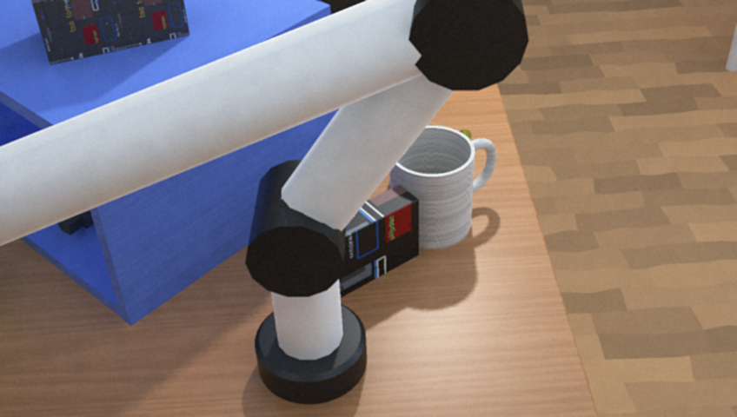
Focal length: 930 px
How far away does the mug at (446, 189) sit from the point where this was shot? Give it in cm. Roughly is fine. 82 cm.
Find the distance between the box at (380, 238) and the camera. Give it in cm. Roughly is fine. 81 cm.
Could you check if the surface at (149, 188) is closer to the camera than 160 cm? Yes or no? Yes.
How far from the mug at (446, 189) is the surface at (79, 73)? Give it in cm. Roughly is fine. 32 cm.
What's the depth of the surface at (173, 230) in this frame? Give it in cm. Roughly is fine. 79 cm.
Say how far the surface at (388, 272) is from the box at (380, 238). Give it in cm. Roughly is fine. 5 cm.
